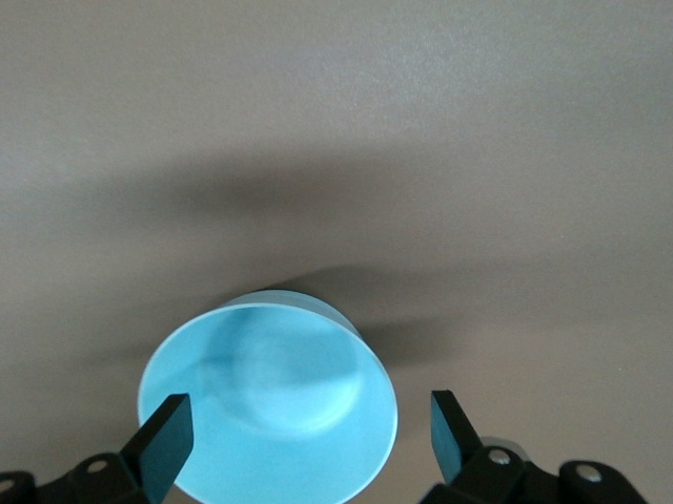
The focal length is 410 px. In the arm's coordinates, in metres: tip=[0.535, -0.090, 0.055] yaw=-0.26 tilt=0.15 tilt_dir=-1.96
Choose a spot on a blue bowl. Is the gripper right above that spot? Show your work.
Blue bowl: at (286, 385)
Where the gripper would land: (320, 331)
Gap right in the image ≈ -0.021 m
Gap up in the image ≈ -0.035 m
Image right, in the arm's axes = (cos(yaw), sin(yaw)) = (cos(-0.26), sin(-0.26)) = (0.966, -0.257)
Image up, in the arm's axes = (-sin(yaw), cos(yaw)) = (0.257, 0.966)
Move = gap right × image right + gap up × image up = -0.021 × (0.966, -0.257) + (-0.035) × (0.257, 0.966) = (-0.029, -0.028) m
Goal = tip + move = (0.535, -0.090) + (-0.029, -0.028) = (0.506, -0.118) m
Distance to move = √((-0.029)² + (-0.028)²) = 0.040 m
Lined up (within 0.02 m)? 0.040 ≥ 0.02, so no
